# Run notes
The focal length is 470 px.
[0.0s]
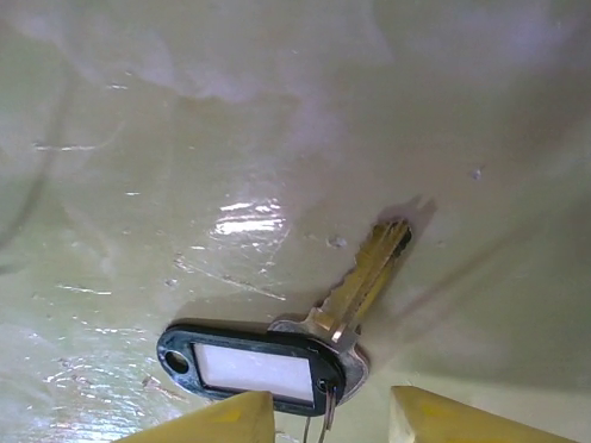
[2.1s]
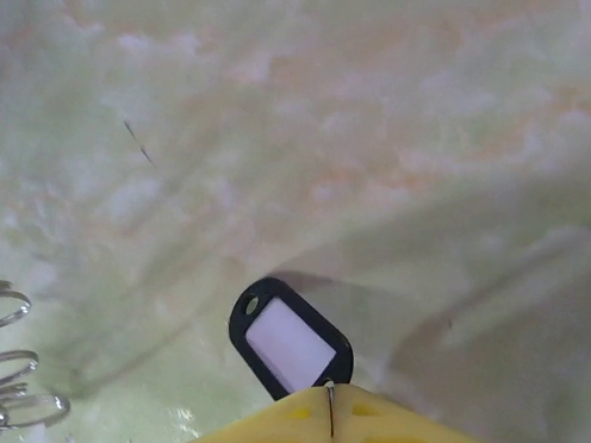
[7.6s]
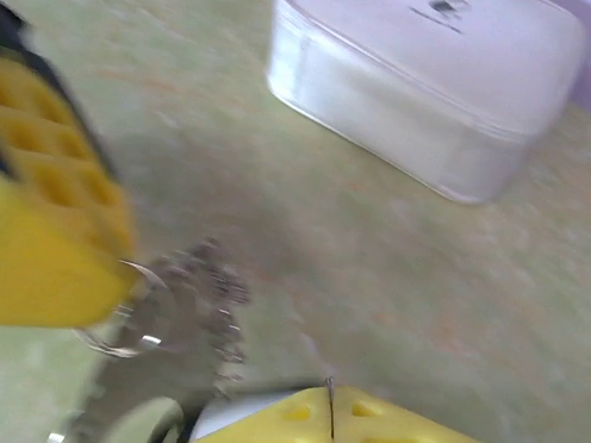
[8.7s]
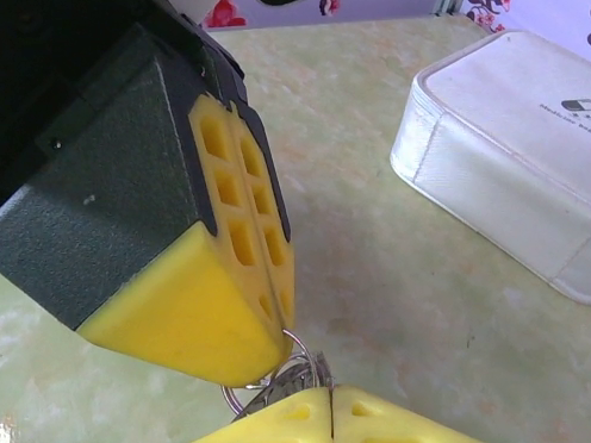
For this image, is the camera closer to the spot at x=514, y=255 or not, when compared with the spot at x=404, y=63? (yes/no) yes
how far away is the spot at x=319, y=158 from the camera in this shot 47.4 cm
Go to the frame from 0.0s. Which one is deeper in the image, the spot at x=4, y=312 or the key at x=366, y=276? the spot at x=4, y=312
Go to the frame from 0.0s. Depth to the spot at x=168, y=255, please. 10.6 cm
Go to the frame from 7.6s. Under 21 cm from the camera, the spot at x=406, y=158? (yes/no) no
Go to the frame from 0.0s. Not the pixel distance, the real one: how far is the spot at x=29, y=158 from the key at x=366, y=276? 7.8 cm
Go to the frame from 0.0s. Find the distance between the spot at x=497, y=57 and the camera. 6.9 cm
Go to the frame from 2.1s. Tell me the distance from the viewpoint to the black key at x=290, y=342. 12.3 cm
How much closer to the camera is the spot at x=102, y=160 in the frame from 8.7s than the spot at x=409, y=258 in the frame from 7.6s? 27.8 cm
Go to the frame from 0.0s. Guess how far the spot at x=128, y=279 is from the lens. 11.4 cm
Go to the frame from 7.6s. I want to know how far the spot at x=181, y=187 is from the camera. 37.8 cm
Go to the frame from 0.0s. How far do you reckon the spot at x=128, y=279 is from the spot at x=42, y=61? 5.0 cm
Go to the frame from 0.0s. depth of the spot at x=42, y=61 9.3 cm
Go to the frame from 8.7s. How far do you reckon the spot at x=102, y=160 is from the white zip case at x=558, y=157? 37.5 cm
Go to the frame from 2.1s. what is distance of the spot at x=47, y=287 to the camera 17.1 cm
